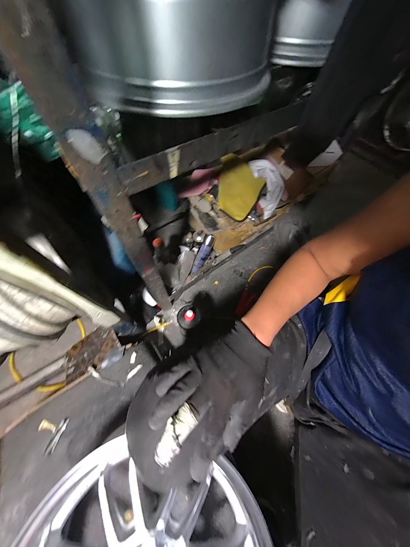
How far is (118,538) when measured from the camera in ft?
0.91

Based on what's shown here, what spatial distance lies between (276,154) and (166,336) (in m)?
0.86

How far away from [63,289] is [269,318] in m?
0.34

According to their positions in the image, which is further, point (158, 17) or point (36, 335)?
point (36, 335)

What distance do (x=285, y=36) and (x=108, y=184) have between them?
65.8 centimetres

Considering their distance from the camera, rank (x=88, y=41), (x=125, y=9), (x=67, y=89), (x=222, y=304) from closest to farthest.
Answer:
1. (x=67, y=89)
2. (x=125, y=9)
3. (x=88, y=41)
4. (x=222, y=304)

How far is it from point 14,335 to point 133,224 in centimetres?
38.6

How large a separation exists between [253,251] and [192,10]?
85.4 cm

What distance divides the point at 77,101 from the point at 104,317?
423mm

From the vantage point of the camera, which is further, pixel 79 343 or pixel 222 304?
pixel 222 304

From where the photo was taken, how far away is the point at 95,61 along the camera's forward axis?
307mm

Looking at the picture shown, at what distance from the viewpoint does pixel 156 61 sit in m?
0.30

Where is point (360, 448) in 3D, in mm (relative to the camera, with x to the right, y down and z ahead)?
(266, 300, 299)

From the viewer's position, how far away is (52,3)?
25.8 centimetres

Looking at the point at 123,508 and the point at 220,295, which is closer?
the point at 123,508

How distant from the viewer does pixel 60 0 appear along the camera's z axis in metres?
0.26

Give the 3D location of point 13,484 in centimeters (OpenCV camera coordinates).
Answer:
(-45.1, 49.7, 41.2)

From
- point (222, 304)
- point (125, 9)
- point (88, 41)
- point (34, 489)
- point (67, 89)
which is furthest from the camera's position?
point (222, 304)

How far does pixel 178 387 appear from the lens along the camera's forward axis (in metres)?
0.22

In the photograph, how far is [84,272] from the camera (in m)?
0.67

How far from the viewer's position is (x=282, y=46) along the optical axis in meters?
0.48

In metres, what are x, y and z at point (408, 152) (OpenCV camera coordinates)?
(1.644, -0.976, 1.415)

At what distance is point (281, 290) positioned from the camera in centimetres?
30.3
